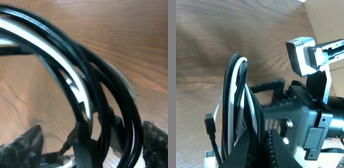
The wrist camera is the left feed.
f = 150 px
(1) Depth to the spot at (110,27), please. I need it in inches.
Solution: 13.9in
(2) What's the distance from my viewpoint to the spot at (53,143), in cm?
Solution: 38.7cm
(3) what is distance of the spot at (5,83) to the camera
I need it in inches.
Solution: 30.9in
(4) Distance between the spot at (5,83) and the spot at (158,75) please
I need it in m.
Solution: 0.754m
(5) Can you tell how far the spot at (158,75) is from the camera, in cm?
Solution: 24.4cm
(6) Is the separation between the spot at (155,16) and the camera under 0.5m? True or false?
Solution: true
